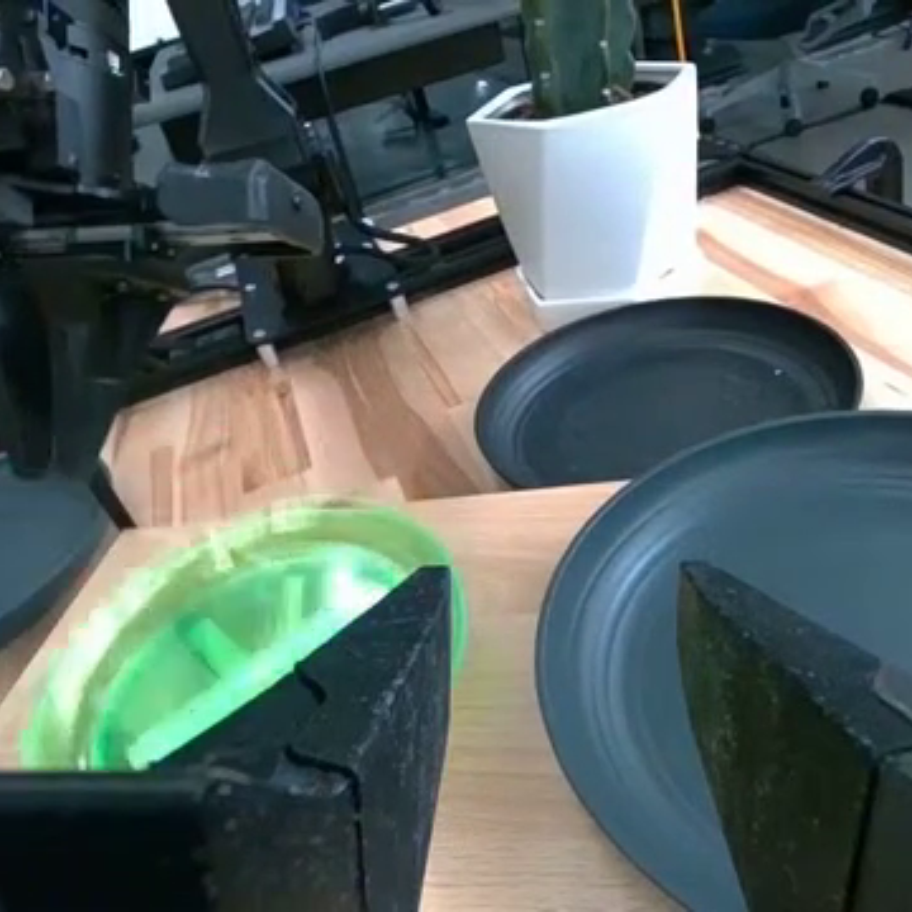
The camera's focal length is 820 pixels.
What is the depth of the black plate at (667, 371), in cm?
44.7
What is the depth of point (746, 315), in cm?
48.9
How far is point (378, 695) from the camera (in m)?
0.068
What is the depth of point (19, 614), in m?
0.415
